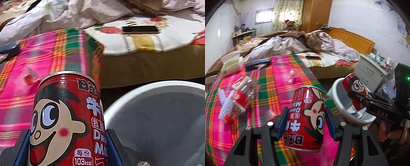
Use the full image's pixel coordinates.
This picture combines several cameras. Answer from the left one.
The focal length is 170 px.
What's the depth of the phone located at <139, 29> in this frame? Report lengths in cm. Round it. 69 cm
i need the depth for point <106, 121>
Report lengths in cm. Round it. 21 cm
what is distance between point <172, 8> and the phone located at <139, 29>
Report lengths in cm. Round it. 30 cm
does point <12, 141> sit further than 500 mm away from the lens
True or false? false
